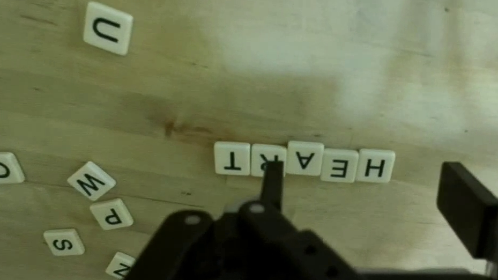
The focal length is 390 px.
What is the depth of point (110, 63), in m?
0.18
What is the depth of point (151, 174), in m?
0.22
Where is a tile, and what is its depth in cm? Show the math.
Pixel: (107, 29)
Opposite edges: (85, 20), (130, 36)
Span in the image = sqrt((130 - 85)^2 + (36 - 20)^2) = 48 px
Actual span: about 2.0 cm
Distance from the camera = focal length * actual span / span in the image = 390 * 2.0 / 48 = 16.2 cm
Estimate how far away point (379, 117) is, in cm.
19.7
